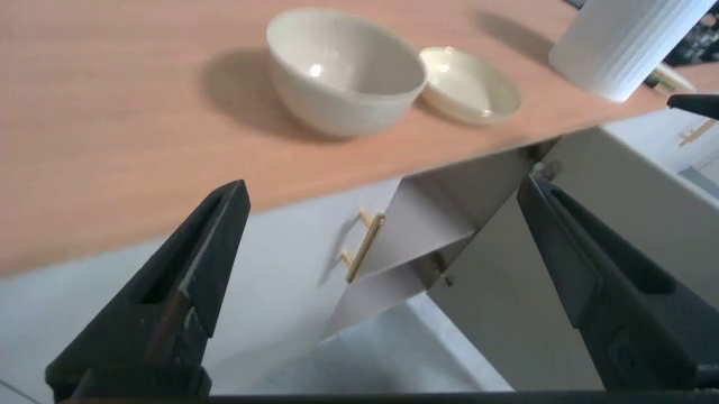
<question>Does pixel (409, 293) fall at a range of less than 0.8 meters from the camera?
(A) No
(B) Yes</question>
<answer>A</answer>
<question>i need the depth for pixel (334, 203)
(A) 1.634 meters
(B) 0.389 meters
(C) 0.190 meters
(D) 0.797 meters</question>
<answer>B</answer>
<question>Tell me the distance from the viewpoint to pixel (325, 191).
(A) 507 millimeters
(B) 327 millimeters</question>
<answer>B</answer>
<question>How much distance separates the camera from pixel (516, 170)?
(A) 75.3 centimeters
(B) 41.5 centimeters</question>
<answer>A</answer>
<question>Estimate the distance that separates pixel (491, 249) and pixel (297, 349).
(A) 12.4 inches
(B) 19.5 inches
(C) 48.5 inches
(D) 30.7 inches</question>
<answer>B</answer>
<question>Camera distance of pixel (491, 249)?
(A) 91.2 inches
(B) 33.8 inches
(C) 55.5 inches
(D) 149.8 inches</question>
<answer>B</answer>
